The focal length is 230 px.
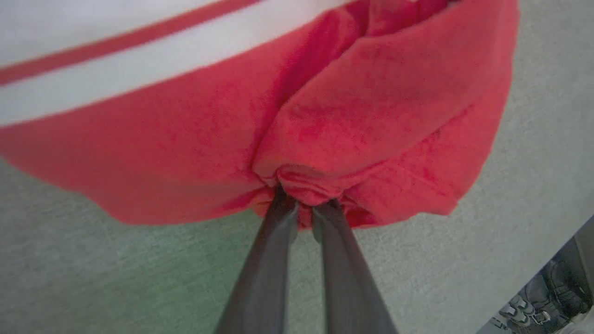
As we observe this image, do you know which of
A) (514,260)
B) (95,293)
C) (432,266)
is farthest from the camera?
(514,260)

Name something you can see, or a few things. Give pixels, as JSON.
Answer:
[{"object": "red garment", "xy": [371, 116]}]

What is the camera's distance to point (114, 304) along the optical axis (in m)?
0.083

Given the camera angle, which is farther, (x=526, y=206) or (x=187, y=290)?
(x=526, y=206)

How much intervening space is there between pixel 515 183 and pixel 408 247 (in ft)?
0.320

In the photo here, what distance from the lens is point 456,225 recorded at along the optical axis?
13.3 centimetres

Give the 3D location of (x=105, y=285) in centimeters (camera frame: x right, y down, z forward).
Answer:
(-7.4, 4.9, 8.3)

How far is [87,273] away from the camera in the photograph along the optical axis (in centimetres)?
8.2

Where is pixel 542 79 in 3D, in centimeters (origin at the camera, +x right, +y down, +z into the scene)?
(18.6, -5.9, 16.1)

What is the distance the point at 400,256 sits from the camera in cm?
12.1

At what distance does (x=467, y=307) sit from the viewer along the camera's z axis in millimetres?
139

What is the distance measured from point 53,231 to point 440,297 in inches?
7.61

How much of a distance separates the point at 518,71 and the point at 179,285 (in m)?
0.243

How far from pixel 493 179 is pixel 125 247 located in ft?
0.669

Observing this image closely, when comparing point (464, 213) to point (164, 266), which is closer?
point (164, 266)

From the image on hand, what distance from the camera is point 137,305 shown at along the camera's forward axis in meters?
0.085

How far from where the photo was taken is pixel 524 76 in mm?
155

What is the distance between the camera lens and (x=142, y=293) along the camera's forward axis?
85mm
